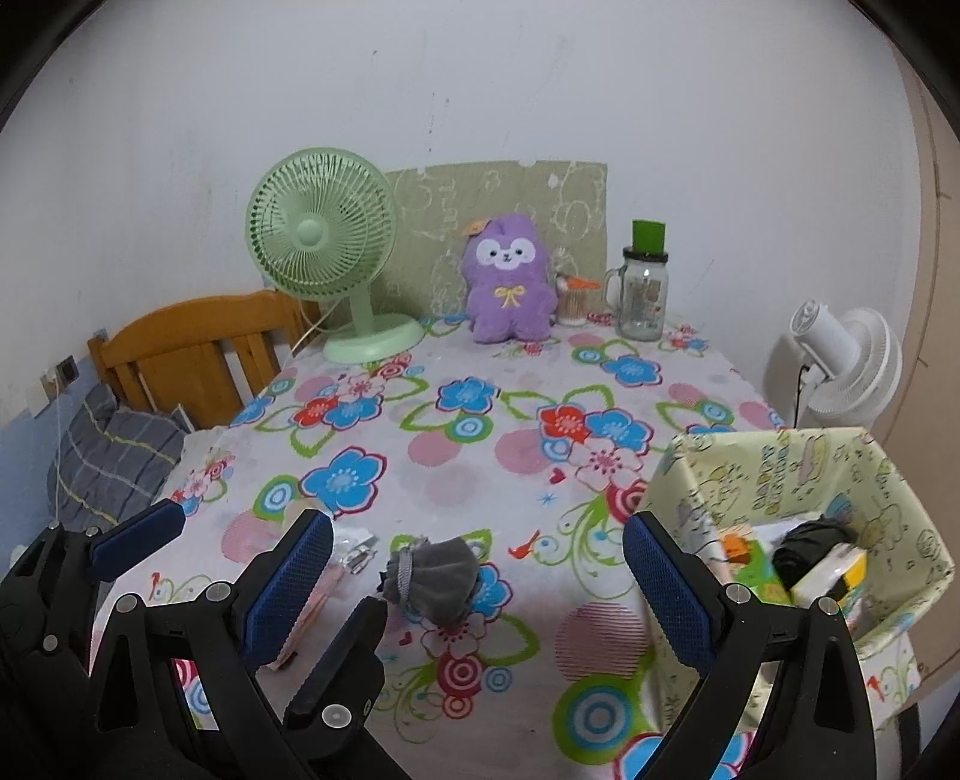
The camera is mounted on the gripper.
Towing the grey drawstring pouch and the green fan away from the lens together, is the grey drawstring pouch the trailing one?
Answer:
yes
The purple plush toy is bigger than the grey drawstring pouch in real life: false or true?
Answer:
true
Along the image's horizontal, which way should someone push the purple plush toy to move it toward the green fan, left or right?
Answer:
left
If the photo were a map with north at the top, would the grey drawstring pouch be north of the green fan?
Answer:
no
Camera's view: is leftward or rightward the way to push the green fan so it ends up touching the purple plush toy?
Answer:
rightward
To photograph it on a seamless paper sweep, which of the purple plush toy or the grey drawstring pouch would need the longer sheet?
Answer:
the purple plush toy
